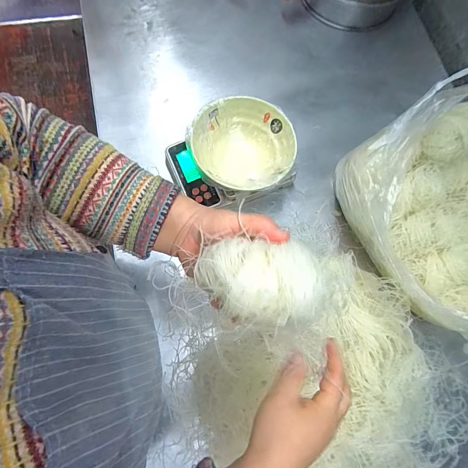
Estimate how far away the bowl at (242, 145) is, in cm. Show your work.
Edge pixels: (186, 143), (297, 143)
Actual size ≈ 19.5 cm
Apparent size = 297 - 186 = 111 px
Focal length ≈ 300 px
Distance from the camera = focal length × actual size / apparent size = 300 × 19.5 / 111 = 52.7 cm
